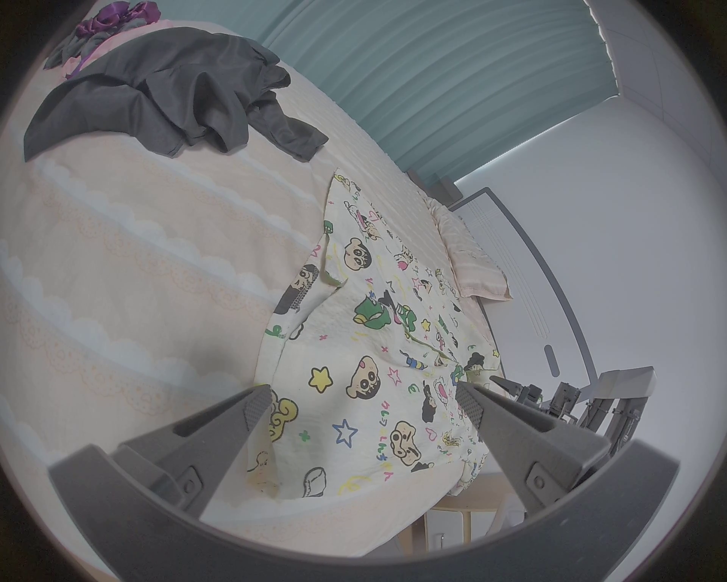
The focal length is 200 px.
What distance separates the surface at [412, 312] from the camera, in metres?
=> 0.324
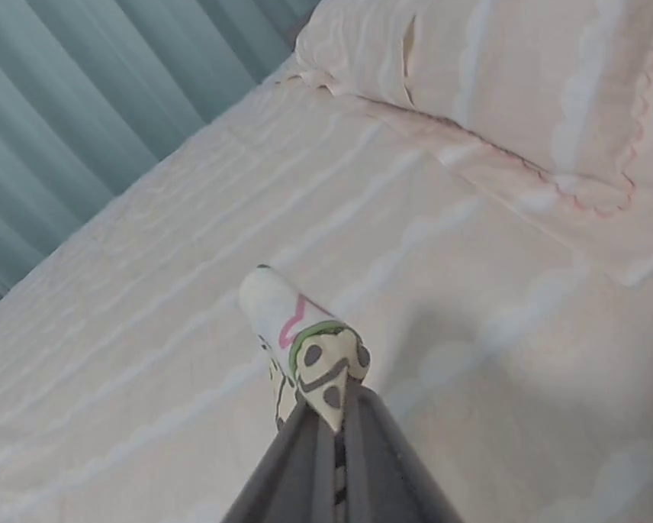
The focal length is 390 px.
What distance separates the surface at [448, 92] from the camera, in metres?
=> 0.241
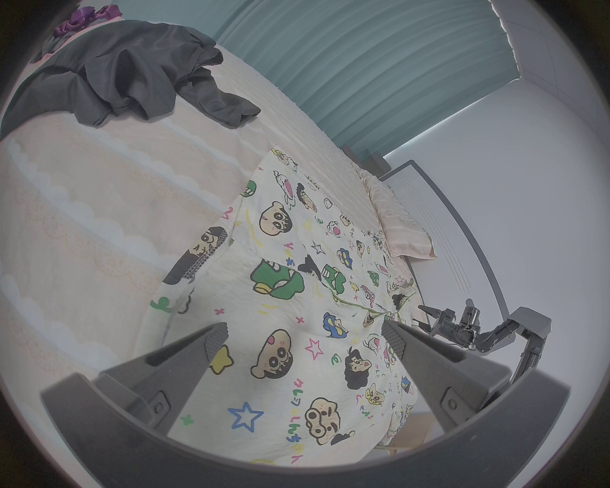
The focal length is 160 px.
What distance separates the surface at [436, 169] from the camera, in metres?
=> 1.027
